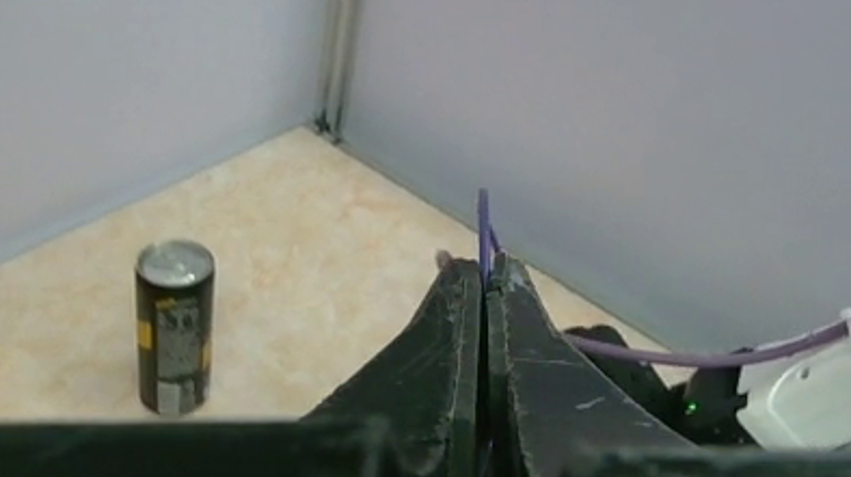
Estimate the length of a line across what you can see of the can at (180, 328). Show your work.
True size ≈ 5.2 cm
Edge pixels: (139, 328), (210, 328)
Size in pixels = 210 - 139 = 71 px
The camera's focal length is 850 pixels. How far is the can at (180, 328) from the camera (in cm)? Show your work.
Distance = focal length · true size / size in pixels = 850 · 5.2 / 71 = 62.3 cm
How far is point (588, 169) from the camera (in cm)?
94.4
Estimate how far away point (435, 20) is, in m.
0.988
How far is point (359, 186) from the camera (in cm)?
100.7
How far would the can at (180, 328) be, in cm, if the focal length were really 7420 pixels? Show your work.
Distance = focal length · true size / size in pixels = 7420 · 5.2 / 71 = 543.4 cm
